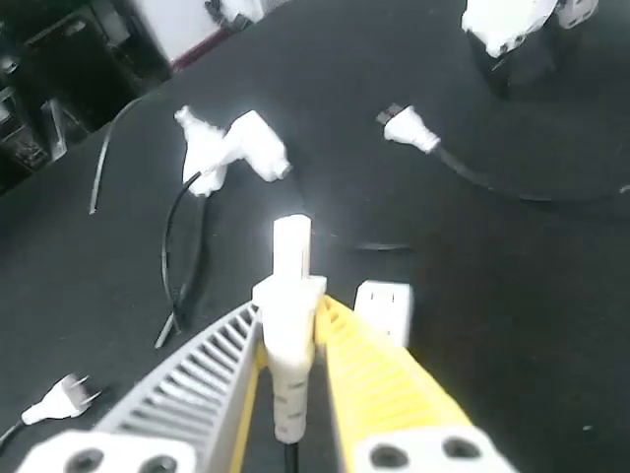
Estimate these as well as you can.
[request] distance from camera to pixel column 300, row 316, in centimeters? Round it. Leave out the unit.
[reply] 12
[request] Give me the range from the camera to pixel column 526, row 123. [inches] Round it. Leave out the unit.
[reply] 13
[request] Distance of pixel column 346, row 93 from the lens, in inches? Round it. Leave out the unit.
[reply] 16
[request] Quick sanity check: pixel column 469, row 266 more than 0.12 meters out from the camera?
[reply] yes
